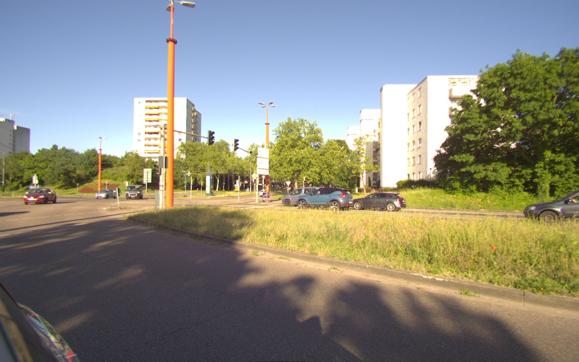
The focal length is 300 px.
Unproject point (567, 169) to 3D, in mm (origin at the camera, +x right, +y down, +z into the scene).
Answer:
(24790, -914, 26385)

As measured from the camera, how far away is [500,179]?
89.8ft

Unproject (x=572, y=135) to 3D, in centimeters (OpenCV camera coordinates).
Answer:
(2353, -351, 2461)

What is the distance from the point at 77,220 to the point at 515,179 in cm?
3351

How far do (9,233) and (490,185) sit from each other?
3471 centimetres

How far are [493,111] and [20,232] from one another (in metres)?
29.8

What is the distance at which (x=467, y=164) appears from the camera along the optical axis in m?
28.9

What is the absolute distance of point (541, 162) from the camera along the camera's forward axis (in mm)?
25588

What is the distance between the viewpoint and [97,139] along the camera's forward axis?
65.8m

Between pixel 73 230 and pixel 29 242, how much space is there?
2.32 metres

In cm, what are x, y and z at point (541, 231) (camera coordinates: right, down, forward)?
(454, 88, 533)

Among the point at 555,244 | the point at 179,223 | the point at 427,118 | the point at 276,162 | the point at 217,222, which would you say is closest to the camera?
the point at 555,244

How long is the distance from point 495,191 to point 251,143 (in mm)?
58352

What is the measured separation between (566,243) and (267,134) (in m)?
36.0

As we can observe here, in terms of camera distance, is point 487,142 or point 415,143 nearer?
point 487,142

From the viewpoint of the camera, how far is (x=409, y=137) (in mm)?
55385

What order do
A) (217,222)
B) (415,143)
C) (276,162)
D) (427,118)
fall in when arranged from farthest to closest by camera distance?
1. (276,162)
2. (415,143)
3. (427,118)
4. (217,222)

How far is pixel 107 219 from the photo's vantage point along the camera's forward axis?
1340cm

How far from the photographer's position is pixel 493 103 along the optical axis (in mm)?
25055

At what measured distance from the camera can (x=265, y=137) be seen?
39.1 m

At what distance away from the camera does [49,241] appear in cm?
804

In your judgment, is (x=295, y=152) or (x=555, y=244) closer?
(x=555, y=244)

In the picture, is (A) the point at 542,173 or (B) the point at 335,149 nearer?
(A) the point at 542,173
